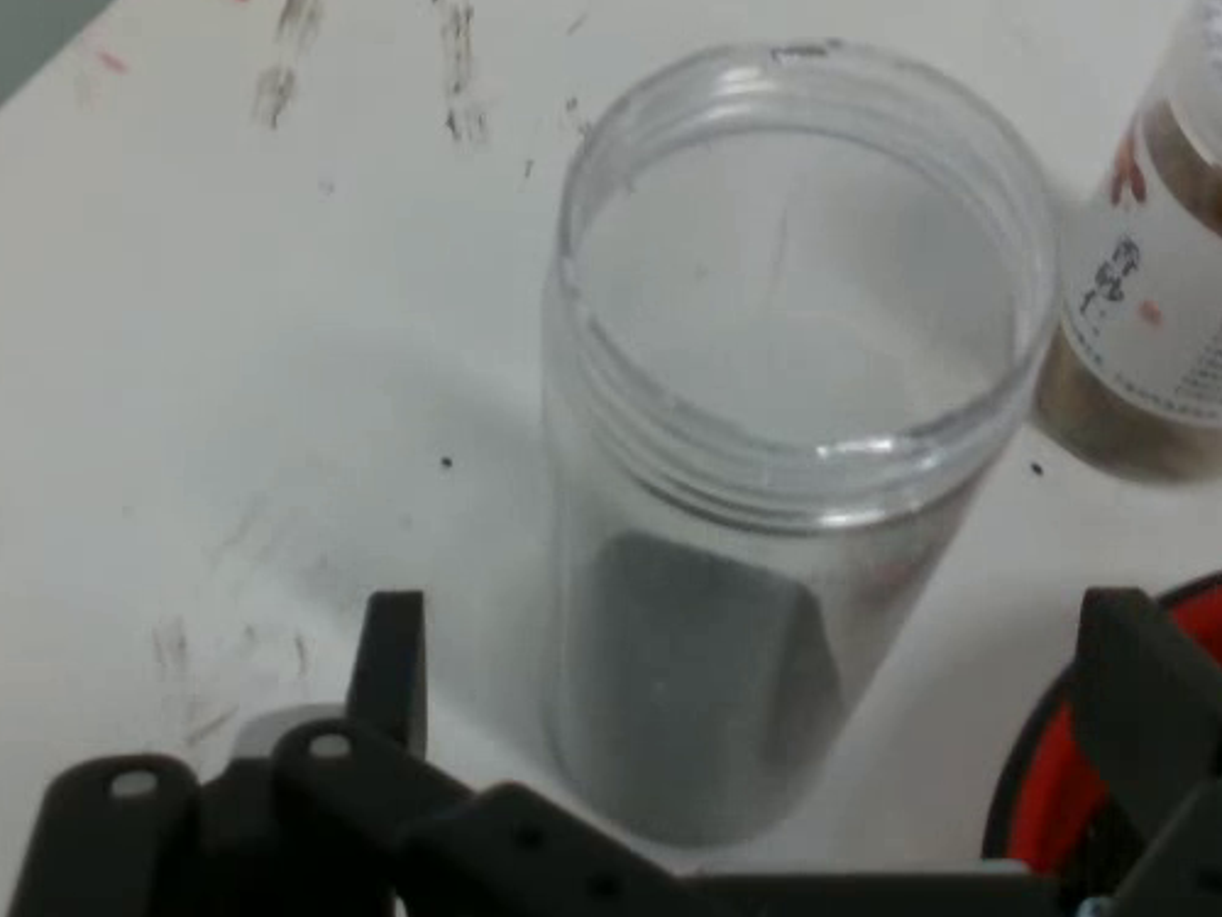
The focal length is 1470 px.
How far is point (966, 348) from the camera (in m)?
0.182
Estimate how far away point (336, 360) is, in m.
0.379
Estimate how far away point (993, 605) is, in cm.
34.4
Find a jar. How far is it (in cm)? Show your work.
Location: (802, 282)
Edges: (548, 442), (1003, 442)
Apparent size = 1003 - 548 = 455 px
True size ≈ 5.9 cm
Distance = focal length * true size / apparent size = 1470 * 5.9 / 455 = 19.1 cm
